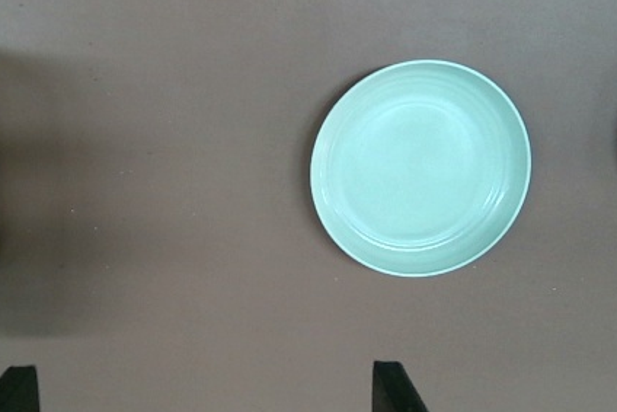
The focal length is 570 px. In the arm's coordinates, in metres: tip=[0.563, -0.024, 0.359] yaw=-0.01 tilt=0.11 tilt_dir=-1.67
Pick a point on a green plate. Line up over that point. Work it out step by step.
Green plate: at (422, 153)
Spot straight below the gripper: (237, 154)
Gap right in the picture ≈ 0.170 m
Gap up in the picture ≈ 0.000 m
Picture right, in the arm's axes = (cos(yaw), sin(yaw)) = (cos(-0.01), sin(-0.01)) = (1.000, -0.010)
Picture up, in the arm's axes = (-sin(yaw), cos(yaw)) = (0.010, 1.000)
Move = gap right * picture right + gap up * picture up = 0.170 * (1.000, -0.010) + 0.000 * (0.010, 1.000) = (0.170, -0.002) m
Goal = tip + move = (0.563, -0.024) + (0.170, -0.002) = (0.733, -0.026) m
Length of the move = sqrt(0.170^2 + (-0.002)^2) = 0.170 m
Lined up already (within 0.02 m)? 0.170 >= 0.02, so no
